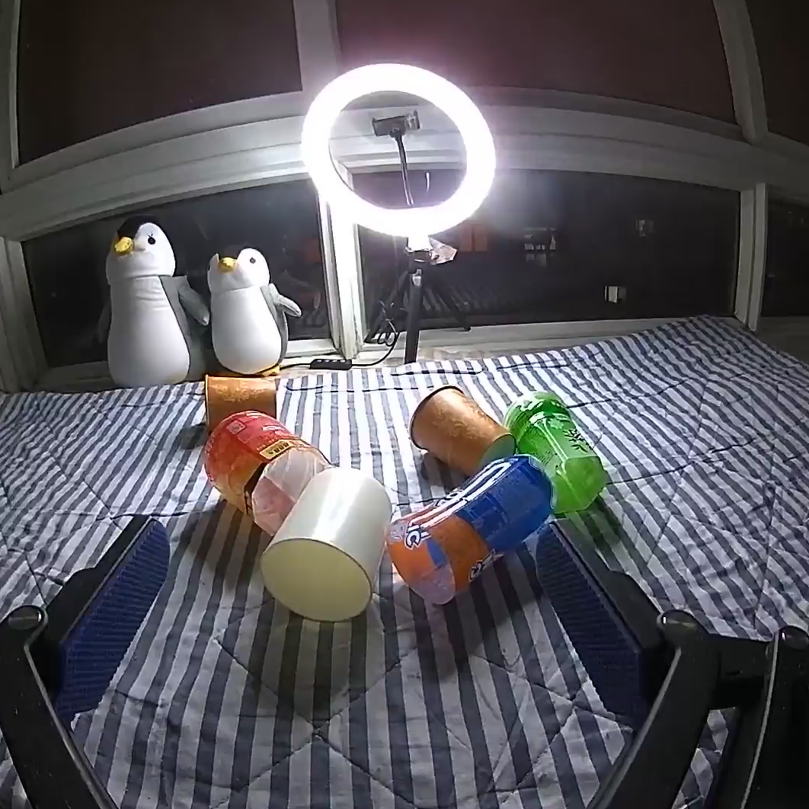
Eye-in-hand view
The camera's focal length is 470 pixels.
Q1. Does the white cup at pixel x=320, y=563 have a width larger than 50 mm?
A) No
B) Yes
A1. B)

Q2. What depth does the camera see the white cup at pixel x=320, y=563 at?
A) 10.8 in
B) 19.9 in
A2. A)

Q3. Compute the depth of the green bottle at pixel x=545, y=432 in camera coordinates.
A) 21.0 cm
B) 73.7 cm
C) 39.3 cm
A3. C)

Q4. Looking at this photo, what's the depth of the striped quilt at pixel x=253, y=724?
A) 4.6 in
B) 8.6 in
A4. B)

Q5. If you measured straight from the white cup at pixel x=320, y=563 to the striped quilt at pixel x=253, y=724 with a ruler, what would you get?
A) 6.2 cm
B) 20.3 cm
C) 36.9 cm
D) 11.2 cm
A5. D)

